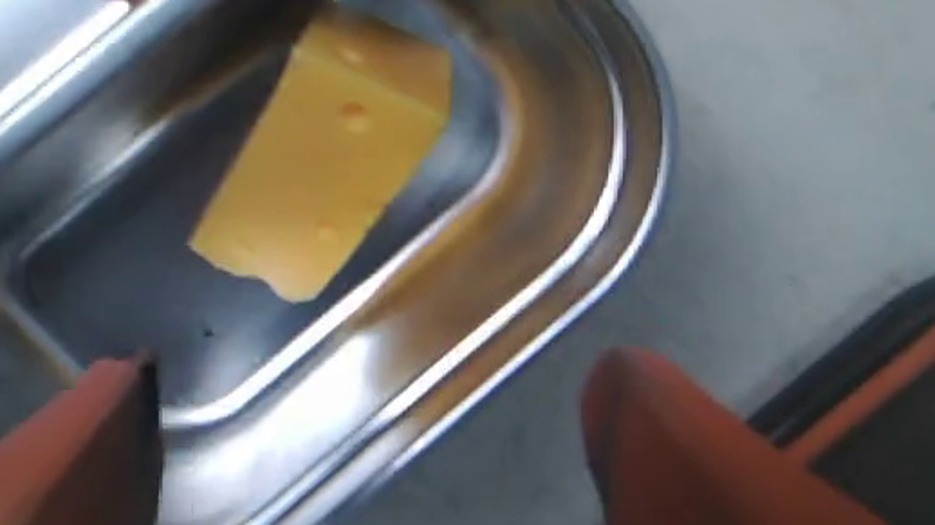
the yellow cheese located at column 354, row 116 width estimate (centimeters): 3.1
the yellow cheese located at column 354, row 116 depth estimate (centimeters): 17.0
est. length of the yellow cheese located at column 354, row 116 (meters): 0.063
